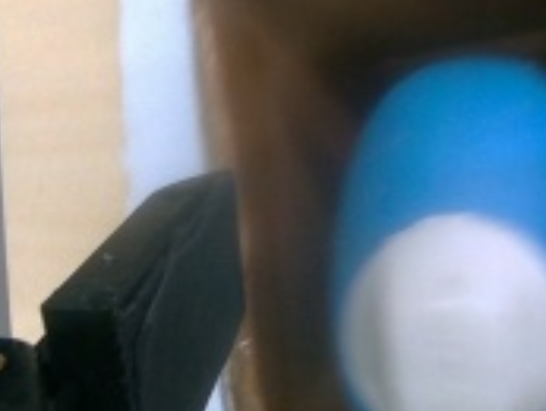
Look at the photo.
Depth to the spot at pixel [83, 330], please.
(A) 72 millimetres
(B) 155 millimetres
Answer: A
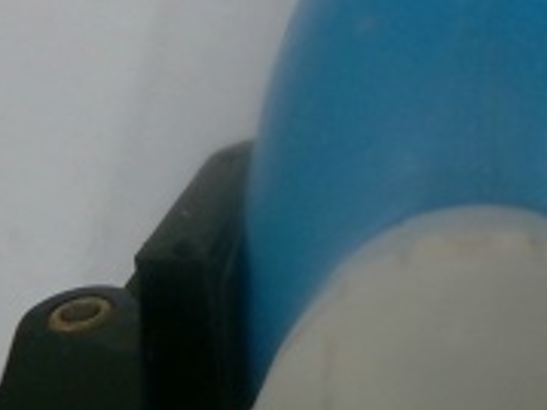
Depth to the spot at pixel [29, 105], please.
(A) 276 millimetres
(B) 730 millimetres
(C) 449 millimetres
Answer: A
